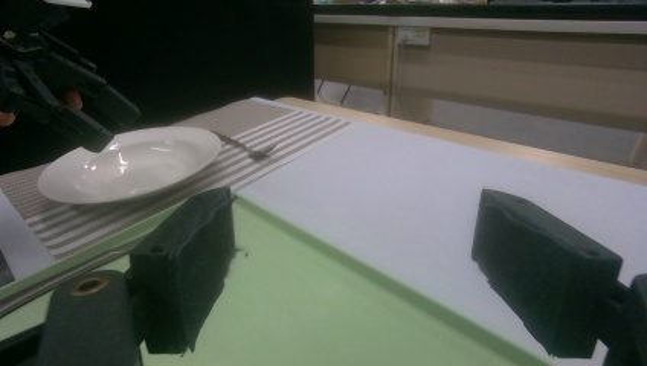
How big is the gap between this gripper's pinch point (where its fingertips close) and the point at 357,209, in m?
0.255

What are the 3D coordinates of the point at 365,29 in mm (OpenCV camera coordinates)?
(218, -786, 1698)

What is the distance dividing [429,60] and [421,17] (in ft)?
0.621

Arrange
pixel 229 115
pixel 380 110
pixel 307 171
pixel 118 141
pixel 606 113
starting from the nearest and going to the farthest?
1. pixel 307 171
2. pixel 118 141
3. pixel 229 115
4. pixel 606 113
5. pixel 380 110

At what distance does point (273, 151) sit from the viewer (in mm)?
499

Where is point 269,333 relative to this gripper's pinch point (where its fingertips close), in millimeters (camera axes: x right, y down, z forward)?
(-47, 100, 122)

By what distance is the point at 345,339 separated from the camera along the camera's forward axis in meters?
0.227

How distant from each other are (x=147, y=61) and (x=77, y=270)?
512 millimetres

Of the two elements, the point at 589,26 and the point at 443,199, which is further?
the point at 589,26

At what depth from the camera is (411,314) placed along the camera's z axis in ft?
0.792

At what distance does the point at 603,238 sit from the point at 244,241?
13.37 inches

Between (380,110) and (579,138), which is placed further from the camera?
(380,110)

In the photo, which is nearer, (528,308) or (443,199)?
(528,308)

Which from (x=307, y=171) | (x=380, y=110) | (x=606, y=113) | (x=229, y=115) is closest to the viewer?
(x=307, y=171)

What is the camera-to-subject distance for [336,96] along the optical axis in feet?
6.763

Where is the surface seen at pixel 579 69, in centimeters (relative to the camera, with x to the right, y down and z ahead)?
(95.8, -42.4, 123.1)

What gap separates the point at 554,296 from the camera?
0.071 meters

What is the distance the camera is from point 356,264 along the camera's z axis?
0.279 meters

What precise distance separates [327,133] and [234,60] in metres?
0.448

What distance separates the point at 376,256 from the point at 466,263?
7.8cm

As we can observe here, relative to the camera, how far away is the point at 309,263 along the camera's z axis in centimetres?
29.2

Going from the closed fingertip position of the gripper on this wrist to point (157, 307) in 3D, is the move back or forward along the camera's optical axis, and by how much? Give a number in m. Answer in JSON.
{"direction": "back", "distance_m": 0.045}

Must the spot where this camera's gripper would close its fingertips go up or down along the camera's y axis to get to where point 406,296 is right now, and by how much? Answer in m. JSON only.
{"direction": "down", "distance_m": 0.080}

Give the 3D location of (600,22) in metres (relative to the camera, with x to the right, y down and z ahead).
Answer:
(0.939, -0.544, 1.116)

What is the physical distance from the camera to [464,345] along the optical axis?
21.9 cm

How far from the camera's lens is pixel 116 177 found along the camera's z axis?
1.434ft

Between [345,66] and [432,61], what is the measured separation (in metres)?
0.506
